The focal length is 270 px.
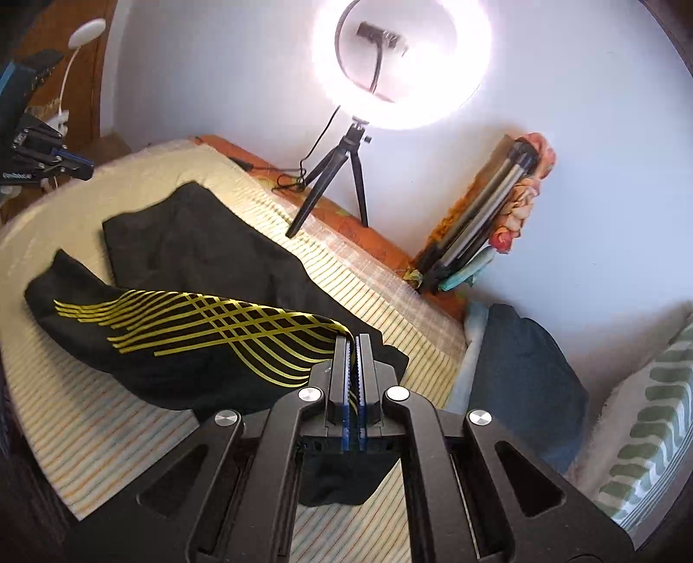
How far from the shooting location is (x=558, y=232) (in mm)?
351

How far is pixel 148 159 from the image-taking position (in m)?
0.43

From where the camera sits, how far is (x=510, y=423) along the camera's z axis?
0.25 meters

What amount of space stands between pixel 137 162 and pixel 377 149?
509 mm

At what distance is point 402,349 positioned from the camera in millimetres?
357

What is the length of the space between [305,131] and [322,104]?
7.2cm

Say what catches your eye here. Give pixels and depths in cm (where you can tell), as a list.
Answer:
- green-patterned pillow (650, 433)
- tripod (330, 175): 40.5 cm
- folded dark garment (519, 372): 31.7 cm

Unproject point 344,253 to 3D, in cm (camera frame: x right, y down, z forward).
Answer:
(-0.5, -3.4, 44.5)

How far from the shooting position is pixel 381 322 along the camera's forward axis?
375 millimetres

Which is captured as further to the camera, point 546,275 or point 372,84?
point 546,275

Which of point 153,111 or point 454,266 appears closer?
point 454,266

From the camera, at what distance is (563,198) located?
12.57 inches

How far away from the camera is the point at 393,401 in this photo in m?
0.07

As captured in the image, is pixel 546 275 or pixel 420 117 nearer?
pixel 420 117

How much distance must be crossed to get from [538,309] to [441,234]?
258 mm

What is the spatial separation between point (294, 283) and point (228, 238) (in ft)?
0.41

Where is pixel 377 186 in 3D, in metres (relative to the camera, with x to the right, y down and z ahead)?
(0.056, -0.164, 0.485)

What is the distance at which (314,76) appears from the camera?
1.360 ft
